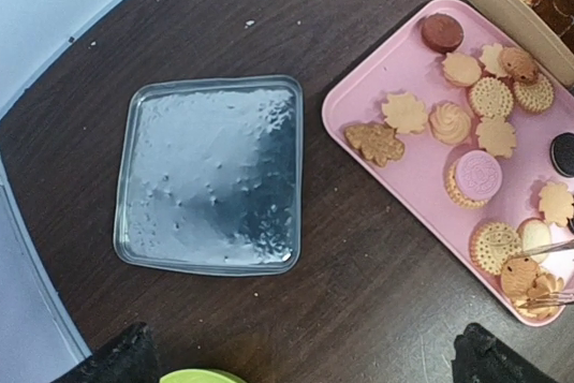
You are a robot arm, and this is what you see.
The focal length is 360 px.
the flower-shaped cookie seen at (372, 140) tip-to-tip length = 0.055 metres
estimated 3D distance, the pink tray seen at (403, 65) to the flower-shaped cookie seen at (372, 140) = 0.091 metres
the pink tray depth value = 0.345 metres
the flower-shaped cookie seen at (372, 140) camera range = 0.316 metres
